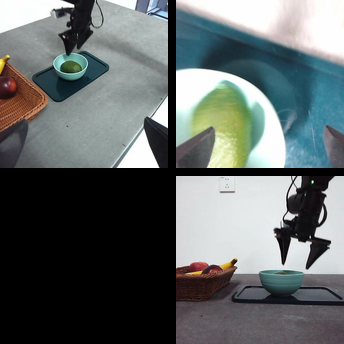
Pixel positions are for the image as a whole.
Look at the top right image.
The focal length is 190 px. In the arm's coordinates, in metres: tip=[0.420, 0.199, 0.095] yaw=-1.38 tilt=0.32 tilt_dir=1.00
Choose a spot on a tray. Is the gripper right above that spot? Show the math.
Tray: at (340, 104)
Where the gripper would land: (275, 123)
Offset right in the image ≈ 0.050 m
Offset up in the image ≈ 0.008 m
Image right, in the arm's axes = (cos(yaw), sin(yaw)) = (cos(-1.38), sin(-1.38)) = (0.190, -0.982)
Image up, in the arm's axes = (-sin(yaw), cos(yaw)) = (0.982, 0.190)
Move = offset right × image right + offset up × image up = 0.050 × (0.190, -0.982) + 0.008 × (0.982, 0.190) = (0.017, -0.048) m
Goal = tip + move = (0.420, 0.199) + (0.017, -0.048) = (0.437, 0.151) m
Distance to move = √(0.017² + (-0.048)²) = 0.051 m
Lined up (within 0.02 m)? 0.051 ≥ 0.02, so no
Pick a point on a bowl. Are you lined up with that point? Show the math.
Bowl: at (270, 154)
Where the gripper would land: (275, 123)
Offset right in the image ≈ -0.008 m
Offset up in the image ≈ -0.035 m
Image right, in the arm's axes = (cos(yaw), sin(yaw)) = (cos(-1.38), sin(-1.38)) = (0.190, -0.982)
Image up, in the arm's axes = (-sin(yaw), cos(yaw)) = (0.982, 0.190)
Move = offset right × image right + offset up × image up = -0.008 × (0.190, -0.982) + (-0.035) × (0.982, 0.190) = (-0.036, 0.001) m
Goal = tip + move = (0.420, 0.199) + (-0.036, 0.001) = (0.384, 0.200) m
Distance to move = √((-0.036)² + 0.001²) = 0.036 m
Lined up (within 0.02 m)? 0.036 ≥ 0.02, so no
